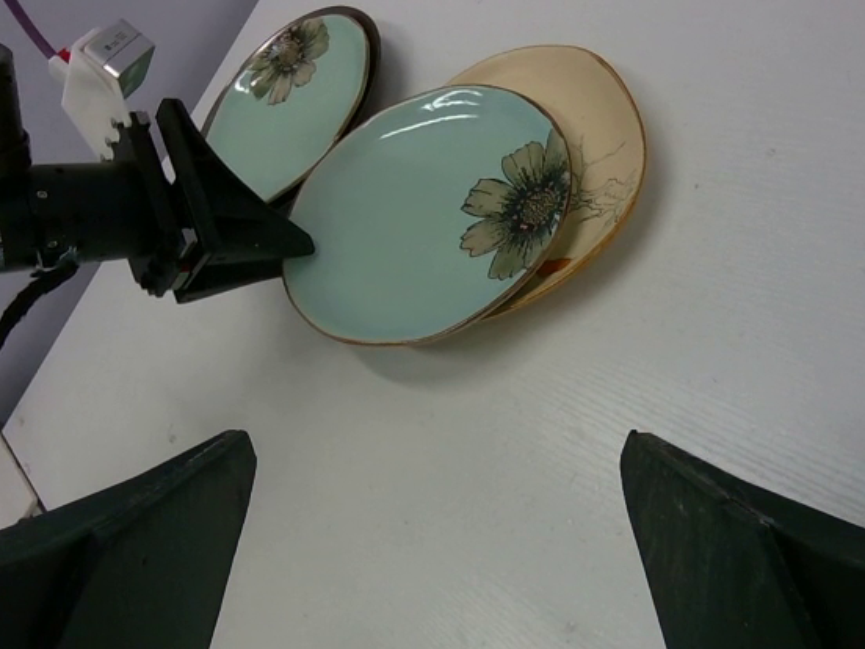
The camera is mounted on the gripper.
How far must I push the gripper forward so the fingertips line up with the cream floral ceramic plate at x=566, y=79 (centimetres)?
30.7
Say whether the arm needs to shift left or right to align with the cream floral ceramic plate at x=566, y=79.
right
